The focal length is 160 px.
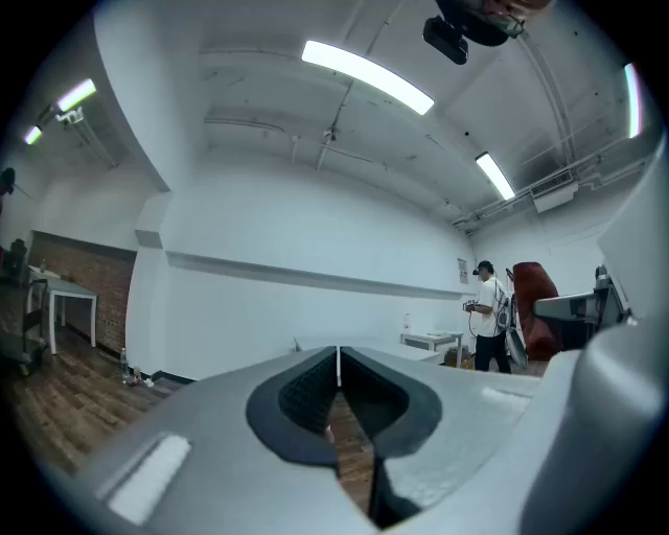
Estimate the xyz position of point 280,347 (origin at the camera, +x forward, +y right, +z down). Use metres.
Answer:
(1.522, -0.591, 0.851)

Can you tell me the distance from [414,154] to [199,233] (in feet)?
9.615

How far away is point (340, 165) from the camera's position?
6.653 ft

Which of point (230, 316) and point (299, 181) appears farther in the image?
point (299, 181)

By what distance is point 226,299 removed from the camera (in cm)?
143.3

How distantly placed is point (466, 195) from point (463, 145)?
3.845 ft

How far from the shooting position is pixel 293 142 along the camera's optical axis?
1679mm

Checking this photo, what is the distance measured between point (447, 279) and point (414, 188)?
1709 millimetres

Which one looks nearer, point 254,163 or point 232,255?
point 232,255

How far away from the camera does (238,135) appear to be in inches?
58.25

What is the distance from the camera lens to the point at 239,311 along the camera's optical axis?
4.780ft

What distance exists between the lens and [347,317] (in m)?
1.857

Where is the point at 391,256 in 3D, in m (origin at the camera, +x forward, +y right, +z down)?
(2.126, 0.770, -0.157)

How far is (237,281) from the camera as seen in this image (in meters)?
1.511

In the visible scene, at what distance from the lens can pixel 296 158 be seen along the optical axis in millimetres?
1899

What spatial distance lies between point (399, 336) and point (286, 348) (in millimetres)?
1532

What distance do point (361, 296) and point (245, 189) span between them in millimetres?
1942

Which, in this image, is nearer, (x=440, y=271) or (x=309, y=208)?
(x=309, y=208)

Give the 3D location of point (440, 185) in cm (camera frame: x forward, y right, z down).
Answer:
(231.4, 185.2, -146.5)

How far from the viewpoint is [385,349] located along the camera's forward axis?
1246 millimetres

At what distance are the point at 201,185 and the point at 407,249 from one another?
291.4 centimetres

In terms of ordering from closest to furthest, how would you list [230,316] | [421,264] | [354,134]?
[230,316] < [354,134] < [421,264]

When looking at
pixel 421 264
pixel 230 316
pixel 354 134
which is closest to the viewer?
pixel 230 316
